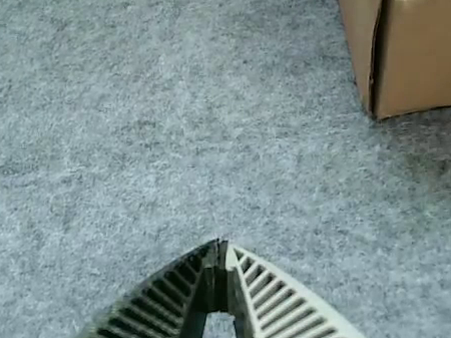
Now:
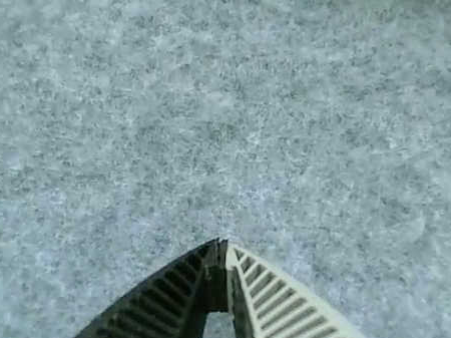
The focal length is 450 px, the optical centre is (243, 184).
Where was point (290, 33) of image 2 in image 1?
[377, 258]
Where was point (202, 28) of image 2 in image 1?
[298, 256]
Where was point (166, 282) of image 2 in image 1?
on the gripper
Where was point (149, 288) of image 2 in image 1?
on the gripper
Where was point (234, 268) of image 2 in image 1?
on the gripper
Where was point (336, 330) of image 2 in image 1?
on the gripper
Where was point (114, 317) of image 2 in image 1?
on the gripper
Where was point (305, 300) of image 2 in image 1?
on the gripper
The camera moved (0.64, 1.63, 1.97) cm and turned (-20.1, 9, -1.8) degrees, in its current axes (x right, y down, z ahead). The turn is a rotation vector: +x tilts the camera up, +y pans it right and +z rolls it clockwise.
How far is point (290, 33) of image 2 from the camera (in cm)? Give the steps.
Match in image 1: (377, 258)
Lens distortion: small
With the camera's turn undone = (377, 258) rotated by (20.1, -9, 1.8) degrees = (303, 101)
Disparity in y = 101 - 33 = 68 px
Pixels from centre = 101 - 184 = -83 px
Depth = (focal length * move down - pixels from centre * move ahead) / disparity = (450 * 1.63 - (-83) * 1.97) / 68 = (733.5 - (-163.51)) / 68 = 897.01 / 68 = 13.2 cm
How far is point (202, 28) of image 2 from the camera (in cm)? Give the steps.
Match in image 1: (298, 256)
Lens distortion: small
With the camera's turn undone = (298, 256) rotated by (20.1, -9, 1.8) degrees = (227, 97)
Disparity in y = 97 - 28 = 69 px
Pixels from centre = 97 - 184 = -87 px
Depth = (focal length * move down - pixels from centre * move ahead) / disparity = (450 * 1.63 - (-87) * 1.97) / 69 = (733.5 - (-171.39)) / 69 = 904.89 / 69 = 13.1 cm
